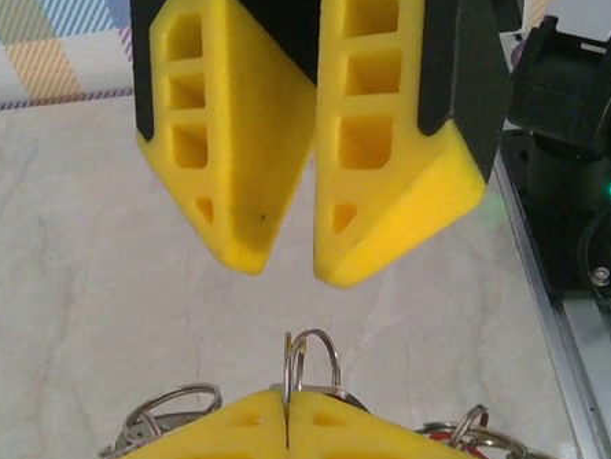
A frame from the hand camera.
is pixel (208, 90) closer than 5 cm to the camera
Options: No | Yes
-> No
distance camera pixel (335, 224)
Options: 10 cm | 20 cm | 39 cm | 5 cm
-> 10 cm
Pixel (67, 94) and pixel (10, 368): which one is nearer to the camera?
Options: pixel (10, 368) | pixel (67, 94)
-> pixel (10, 368)
How much farther than pixel (199, 202) is pixel (180, 417) from the camera?
Options: 6 cm | 24 cm | 12 cm
-> 24 cm
Pixel (529, 414) is how far from the camera?
Options: 47 cm | 34 cm | 24 cm | 67 cm
-> 34 cm
